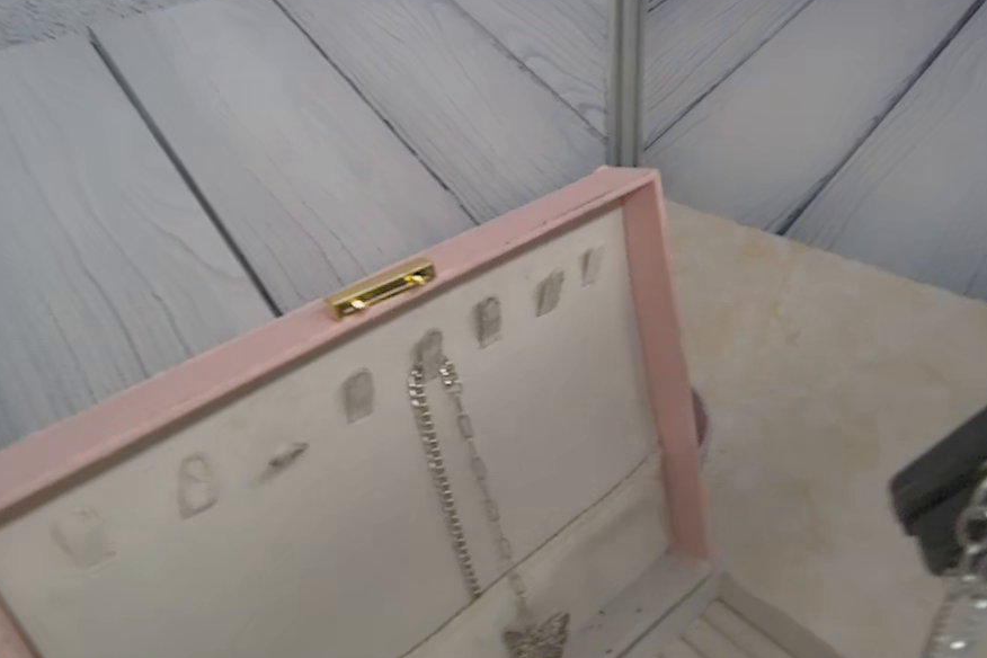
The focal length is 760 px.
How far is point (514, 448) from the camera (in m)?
0.274
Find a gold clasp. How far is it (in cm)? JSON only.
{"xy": [383, 291], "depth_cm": 21.8}
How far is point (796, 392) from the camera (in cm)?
53.9
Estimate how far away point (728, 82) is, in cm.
75.5
